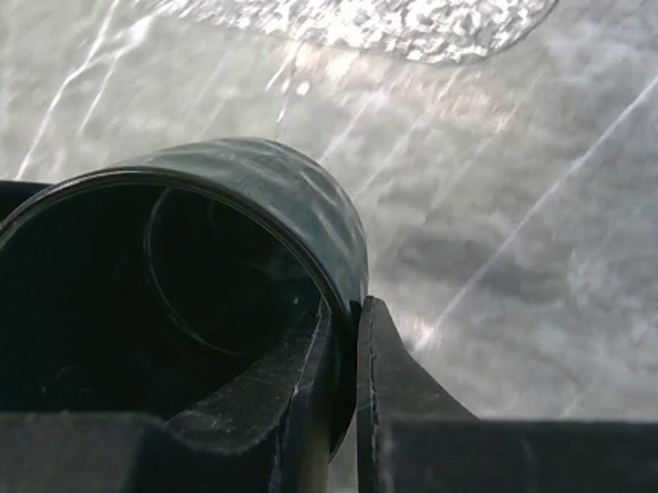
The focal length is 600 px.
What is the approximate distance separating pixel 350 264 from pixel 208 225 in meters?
0.066

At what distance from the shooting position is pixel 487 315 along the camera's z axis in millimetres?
298

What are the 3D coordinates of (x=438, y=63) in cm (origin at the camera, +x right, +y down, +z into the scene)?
(5.6, -9.3, 30.1)

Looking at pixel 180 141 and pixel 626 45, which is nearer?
pixel 626 45

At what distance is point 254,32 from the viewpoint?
0.345 m

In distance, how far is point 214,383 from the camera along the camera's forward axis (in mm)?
190

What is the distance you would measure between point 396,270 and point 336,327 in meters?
0.195

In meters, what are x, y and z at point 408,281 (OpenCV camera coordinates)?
(0.042, 0.018, 0.315)

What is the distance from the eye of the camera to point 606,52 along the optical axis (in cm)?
26.8

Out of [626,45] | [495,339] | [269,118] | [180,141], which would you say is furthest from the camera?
[180,141]

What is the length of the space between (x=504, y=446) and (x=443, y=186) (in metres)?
0.279

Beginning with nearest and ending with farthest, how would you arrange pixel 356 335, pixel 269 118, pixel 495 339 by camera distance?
pixel 356 335, pixel 495 339, pixel 269 118

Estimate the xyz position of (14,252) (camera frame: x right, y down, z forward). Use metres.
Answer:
(-0.070, 0.001, 0.139)

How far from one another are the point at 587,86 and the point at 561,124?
0.068ft

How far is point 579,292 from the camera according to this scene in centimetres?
27.9

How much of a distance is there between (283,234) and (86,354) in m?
0.080

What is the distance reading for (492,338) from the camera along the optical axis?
11.74 inches

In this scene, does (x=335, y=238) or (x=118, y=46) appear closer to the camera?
(x=335, y=238)

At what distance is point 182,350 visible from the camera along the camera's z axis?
0.193 m

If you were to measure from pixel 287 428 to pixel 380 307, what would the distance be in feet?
0.214

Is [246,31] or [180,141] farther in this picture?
[180,141]

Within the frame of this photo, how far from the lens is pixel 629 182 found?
26.7 centimetres

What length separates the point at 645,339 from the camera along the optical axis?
0.268m
